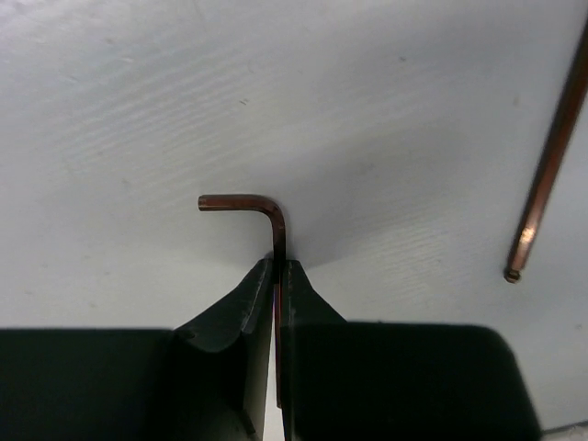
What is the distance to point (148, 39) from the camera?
10.3 centimetres

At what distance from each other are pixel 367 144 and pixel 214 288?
8.5cm

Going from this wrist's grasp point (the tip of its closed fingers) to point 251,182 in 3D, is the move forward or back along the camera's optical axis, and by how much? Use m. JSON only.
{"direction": "back", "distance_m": 0.022}

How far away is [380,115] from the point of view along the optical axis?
0.387 feet

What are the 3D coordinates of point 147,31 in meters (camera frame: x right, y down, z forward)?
(-0.041, -0.056, 0.102)

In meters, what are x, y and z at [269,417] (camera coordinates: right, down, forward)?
(-0.012, 0.108, 0.202)

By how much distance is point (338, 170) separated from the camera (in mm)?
127

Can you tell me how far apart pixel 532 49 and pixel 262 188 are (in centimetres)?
9.7

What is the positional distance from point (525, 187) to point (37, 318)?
0.21m

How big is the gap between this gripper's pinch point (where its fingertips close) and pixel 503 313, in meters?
0.11

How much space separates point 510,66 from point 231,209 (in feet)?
0.34

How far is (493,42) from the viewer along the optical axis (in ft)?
0.36

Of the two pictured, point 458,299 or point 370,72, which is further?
point 458,299

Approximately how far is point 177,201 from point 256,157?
3.3 centimetres

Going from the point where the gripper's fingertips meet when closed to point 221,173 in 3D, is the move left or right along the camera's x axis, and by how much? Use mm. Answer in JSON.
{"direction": "left", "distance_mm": 18}

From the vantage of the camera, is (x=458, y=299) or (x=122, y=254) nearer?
(x=122, y=254)

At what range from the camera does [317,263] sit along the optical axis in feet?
0.48

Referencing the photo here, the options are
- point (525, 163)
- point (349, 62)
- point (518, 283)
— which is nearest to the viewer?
point (349, 62)

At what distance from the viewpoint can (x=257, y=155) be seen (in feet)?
0.40

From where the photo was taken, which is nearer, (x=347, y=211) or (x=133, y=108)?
(x=133, y=108)

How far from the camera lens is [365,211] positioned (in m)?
0.14

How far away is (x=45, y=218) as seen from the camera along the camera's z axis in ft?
0.43

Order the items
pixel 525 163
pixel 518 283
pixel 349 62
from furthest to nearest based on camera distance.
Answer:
pixel 518 283, pixel 525 163, pixel 349 62

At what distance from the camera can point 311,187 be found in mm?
130

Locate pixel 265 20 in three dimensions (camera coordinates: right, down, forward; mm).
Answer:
(-7, -59, 102)

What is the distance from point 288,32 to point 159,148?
5.5cm

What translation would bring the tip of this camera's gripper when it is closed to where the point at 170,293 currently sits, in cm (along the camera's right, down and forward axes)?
(-4.5, 1.2, 0.2)
